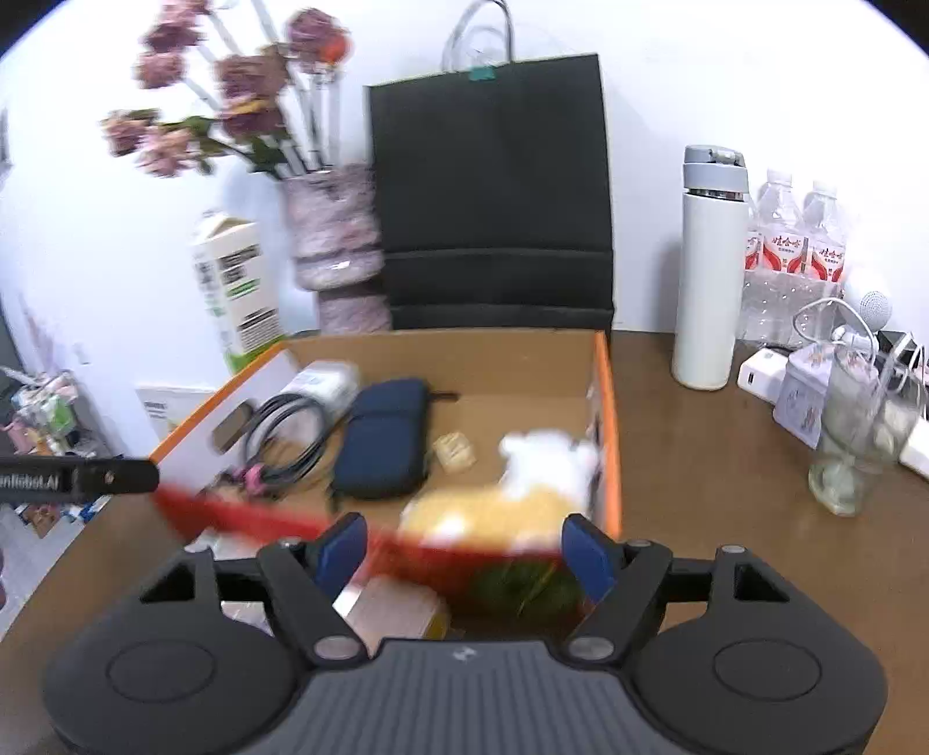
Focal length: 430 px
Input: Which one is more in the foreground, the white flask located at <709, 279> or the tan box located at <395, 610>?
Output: The tan box
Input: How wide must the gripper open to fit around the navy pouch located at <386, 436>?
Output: 67 millimeters
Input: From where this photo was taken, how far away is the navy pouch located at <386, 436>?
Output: 320 millimeters
